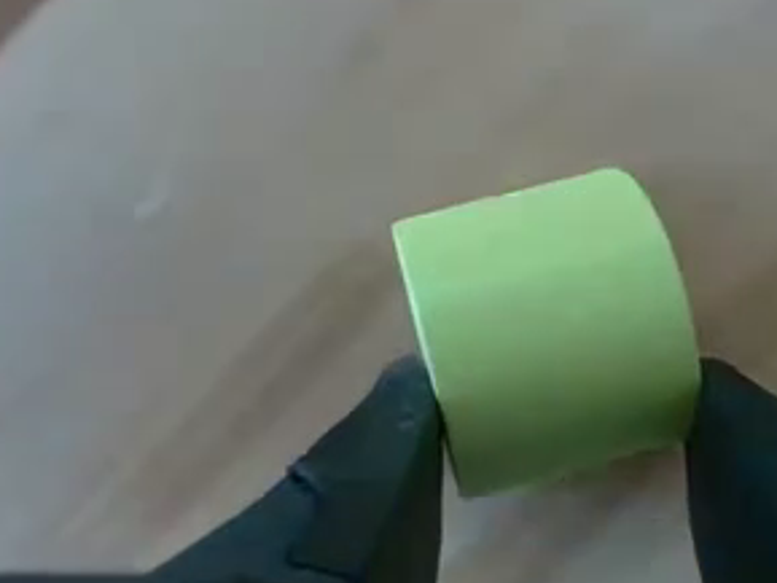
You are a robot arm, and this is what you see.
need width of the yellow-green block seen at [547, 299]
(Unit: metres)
0.029 metres
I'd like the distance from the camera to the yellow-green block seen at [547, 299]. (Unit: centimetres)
9.5 centimetres
